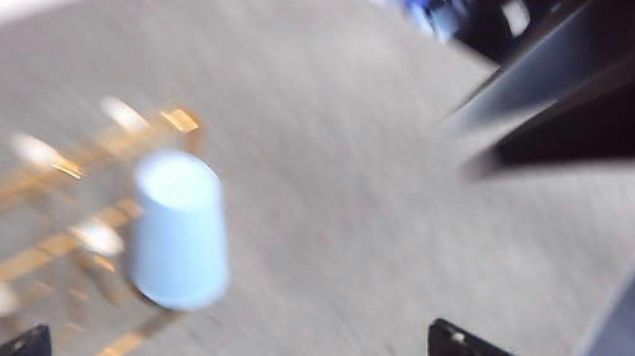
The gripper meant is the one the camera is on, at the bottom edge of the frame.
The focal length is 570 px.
**Work out how far left or right the rack at 108,355 is from the claw.
A. right by 11.4 centimetres
B. left by 11.4 centimetres**
B

**Still short of the rack at 108,355 after the jaws advance 20 centimetres straight ahead?
A. Yes
B. No**
A

